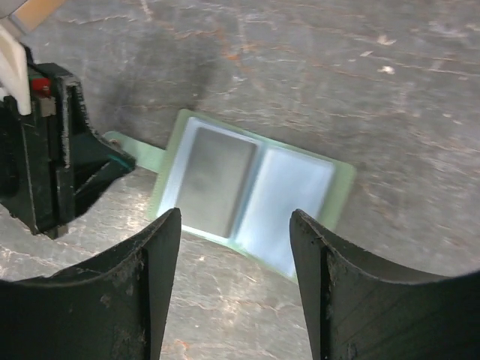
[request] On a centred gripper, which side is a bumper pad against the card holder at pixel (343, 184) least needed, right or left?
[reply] Left
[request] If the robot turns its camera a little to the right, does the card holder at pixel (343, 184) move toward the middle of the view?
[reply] Yes
